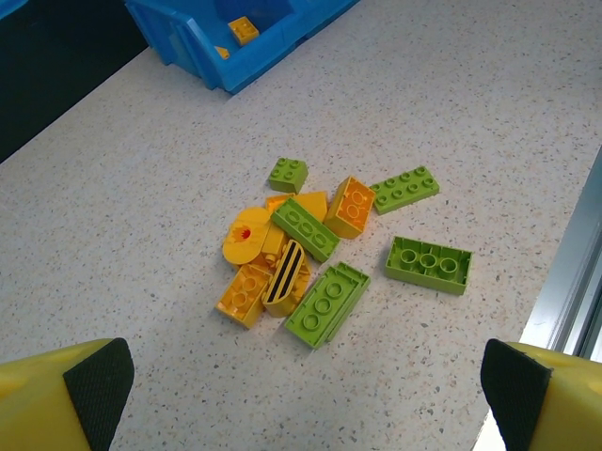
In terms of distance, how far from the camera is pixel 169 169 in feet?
1.52

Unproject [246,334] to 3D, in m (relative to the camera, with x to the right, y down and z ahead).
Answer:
(-0.047, 0.096, 0.319)

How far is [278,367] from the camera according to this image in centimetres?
29.8

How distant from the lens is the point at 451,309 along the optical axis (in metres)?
0.29

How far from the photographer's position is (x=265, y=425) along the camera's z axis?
0.28m

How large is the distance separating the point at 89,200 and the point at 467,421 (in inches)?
18.54

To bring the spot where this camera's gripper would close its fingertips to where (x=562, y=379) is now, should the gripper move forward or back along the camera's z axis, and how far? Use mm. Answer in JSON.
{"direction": "back", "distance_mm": 25}

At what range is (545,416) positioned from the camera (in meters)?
0.07

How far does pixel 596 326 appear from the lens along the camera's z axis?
26.5 centimetres

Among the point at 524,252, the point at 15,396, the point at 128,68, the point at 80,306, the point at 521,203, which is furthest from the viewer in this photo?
the point at 128,68

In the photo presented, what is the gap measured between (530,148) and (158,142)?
0.45 metres

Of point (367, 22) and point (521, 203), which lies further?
point (367, 22)

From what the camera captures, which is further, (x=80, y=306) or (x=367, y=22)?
(x=367, y=22)

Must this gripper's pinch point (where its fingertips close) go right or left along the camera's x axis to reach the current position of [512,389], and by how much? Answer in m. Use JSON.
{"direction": "right", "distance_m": 0.045}

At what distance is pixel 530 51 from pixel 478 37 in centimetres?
7.0

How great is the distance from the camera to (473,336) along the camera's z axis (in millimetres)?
279

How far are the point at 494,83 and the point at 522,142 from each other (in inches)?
3.93

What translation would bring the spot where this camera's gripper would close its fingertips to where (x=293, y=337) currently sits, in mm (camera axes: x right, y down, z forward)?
(-7, 61, 216)

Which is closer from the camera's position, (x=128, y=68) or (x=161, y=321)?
(x=161, y=321)

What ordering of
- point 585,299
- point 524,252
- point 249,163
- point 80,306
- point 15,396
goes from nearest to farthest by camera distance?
point 15,396
point 585,299
point 524,252
point 80,306
point 249,163

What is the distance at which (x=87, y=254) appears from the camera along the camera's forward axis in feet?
1.36

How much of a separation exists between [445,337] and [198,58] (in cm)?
45.1

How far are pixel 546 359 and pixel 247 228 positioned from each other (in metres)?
0.29

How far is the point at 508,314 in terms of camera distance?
0.28 meters

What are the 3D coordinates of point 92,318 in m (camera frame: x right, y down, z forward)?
(-0.209, 0.093, 0.364)

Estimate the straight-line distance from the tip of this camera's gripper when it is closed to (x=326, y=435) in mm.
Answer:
208

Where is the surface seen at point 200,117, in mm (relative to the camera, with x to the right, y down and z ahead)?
(-140, -150, 512)
